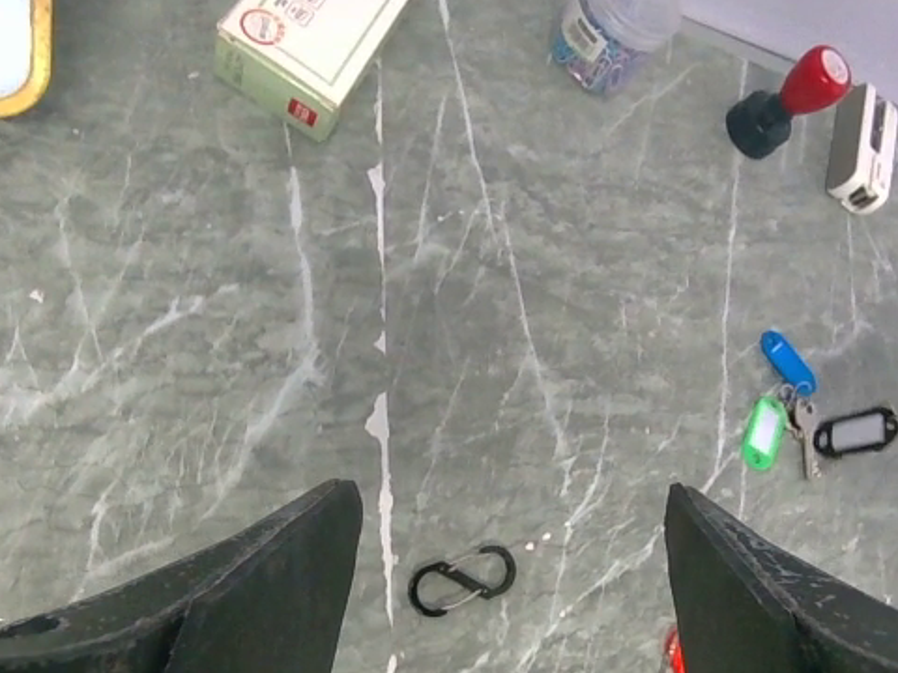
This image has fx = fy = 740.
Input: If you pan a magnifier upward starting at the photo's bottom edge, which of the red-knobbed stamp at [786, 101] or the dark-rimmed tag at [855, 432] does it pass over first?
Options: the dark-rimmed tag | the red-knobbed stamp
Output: the dark-rimmed tag
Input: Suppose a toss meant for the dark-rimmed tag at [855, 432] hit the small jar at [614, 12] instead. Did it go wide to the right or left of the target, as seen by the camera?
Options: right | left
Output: left
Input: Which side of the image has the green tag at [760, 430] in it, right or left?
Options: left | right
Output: right
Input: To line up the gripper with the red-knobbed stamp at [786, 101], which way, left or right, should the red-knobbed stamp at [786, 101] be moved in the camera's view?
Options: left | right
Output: left
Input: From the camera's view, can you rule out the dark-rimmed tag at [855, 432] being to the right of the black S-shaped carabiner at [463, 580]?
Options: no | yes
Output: no
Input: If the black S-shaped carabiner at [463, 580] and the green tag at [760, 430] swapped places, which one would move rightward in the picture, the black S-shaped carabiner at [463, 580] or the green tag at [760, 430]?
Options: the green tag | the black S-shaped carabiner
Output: the black S-shaped carabiner
